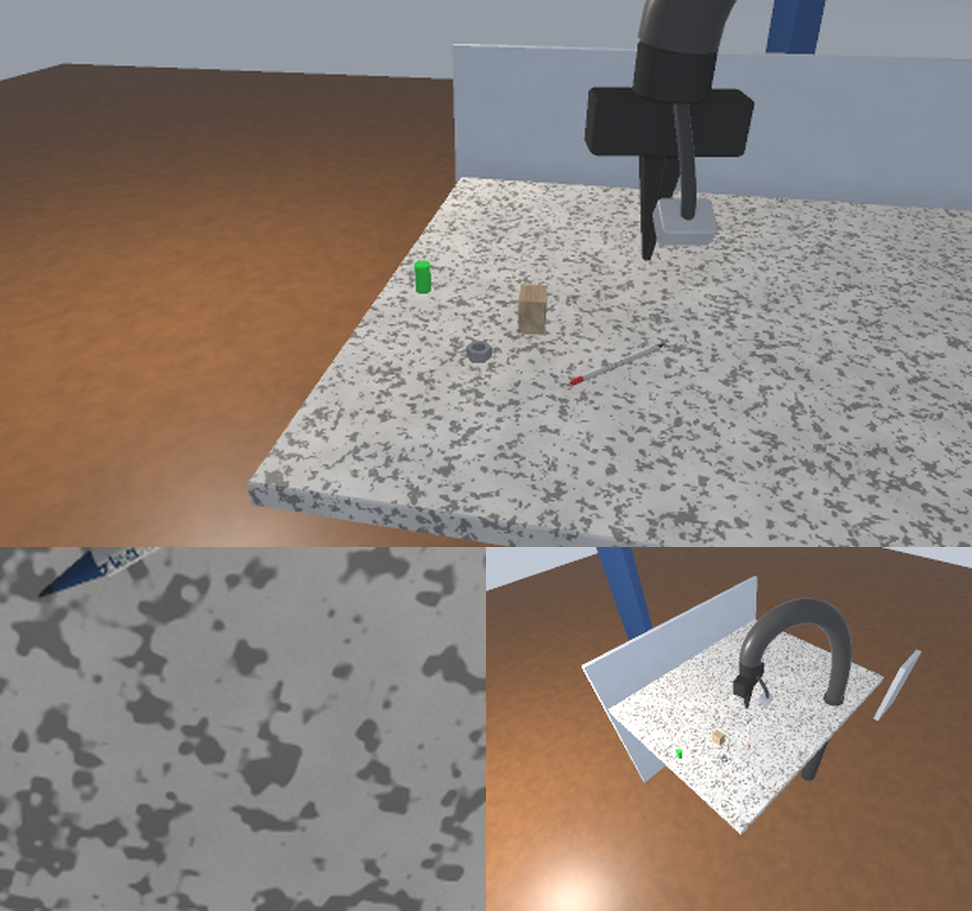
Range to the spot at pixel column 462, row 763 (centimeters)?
22.8
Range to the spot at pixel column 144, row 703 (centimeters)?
21.4
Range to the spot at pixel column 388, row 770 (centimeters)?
22.8
